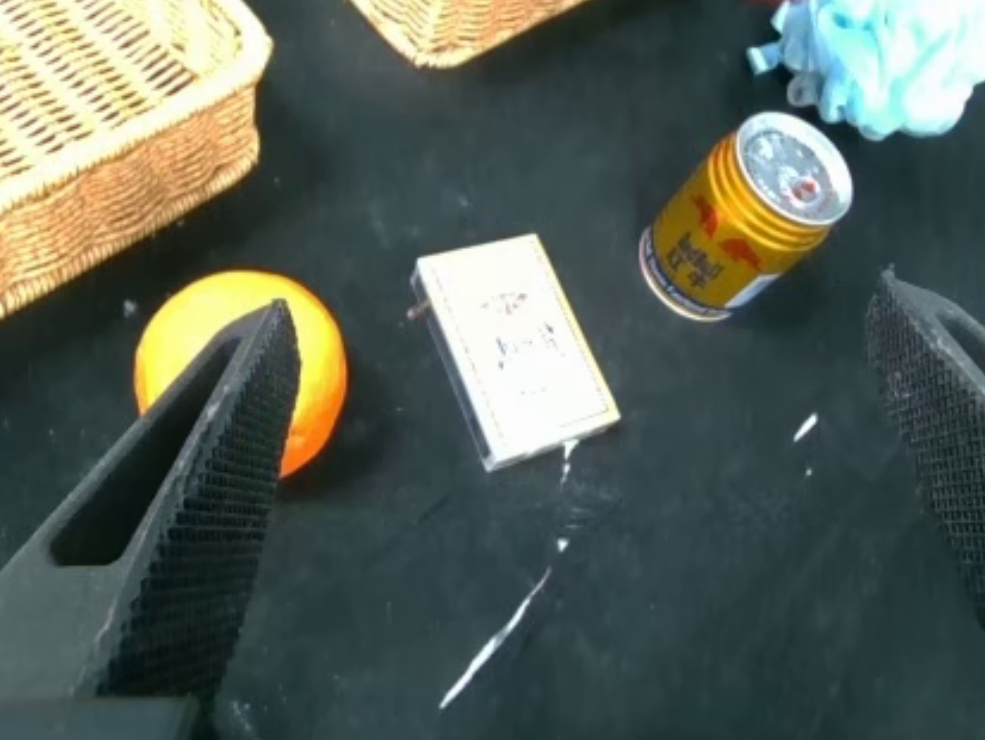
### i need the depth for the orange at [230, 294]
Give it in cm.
25.7

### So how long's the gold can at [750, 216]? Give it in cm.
10.8

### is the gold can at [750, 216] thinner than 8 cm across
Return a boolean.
true

